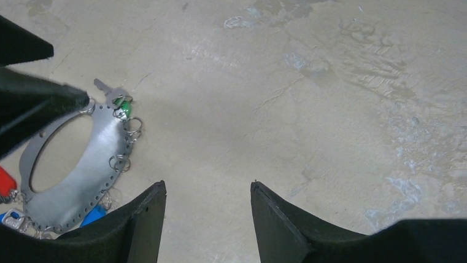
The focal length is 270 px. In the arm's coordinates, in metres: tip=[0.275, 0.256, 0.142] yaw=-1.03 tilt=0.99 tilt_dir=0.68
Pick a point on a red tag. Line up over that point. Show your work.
Red tag: at (3, 182)
Spot straight below the gripper: (235, 180)
Offset right in the image: about -0.282 m
Offset up in the image: about -0.003 m
Image right, in the arm's axes = (cos(yaw), sin(yaw)) = (cos(-1.03), sin(-1.03)) = (0.515, -0.857)
Image up, in the arm's axes = (-sin(yaw), cos(yaw)) = (0.857, 0.515)
Move = offset right * image right + offset up * image up = -0.282 * (0.515, -0.857) + (-0.003) * (0.857, 0.515) = (-0.148, 0.240) m
Target = tip + move = (0.275, 0.256) + (-0.148, 0.240) = (0.127, 0.496) m
Length of the move = sqrt((-0.148)^2 + 0.240^2) = 0.282 m
Lined up before the move (within 0.02 m)? 0.282 >= 0.02, so no
